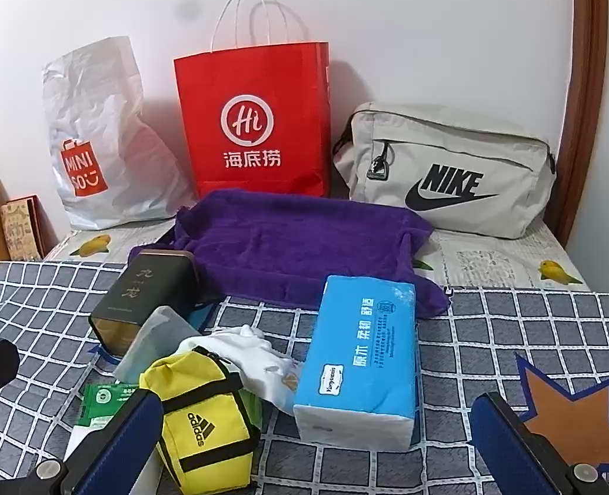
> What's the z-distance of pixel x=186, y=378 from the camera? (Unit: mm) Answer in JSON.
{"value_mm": 239}
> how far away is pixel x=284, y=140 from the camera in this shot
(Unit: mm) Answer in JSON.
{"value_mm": 548}
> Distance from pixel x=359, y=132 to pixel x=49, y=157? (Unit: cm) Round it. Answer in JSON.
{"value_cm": 75}
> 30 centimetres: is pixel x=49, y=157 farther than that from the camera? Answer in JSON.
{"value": true}
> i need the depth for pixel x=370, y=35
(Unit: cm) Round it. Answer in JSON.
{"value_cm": 56}
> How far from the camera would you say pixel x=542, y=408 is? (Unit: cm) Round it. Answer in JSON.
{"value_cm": 26}
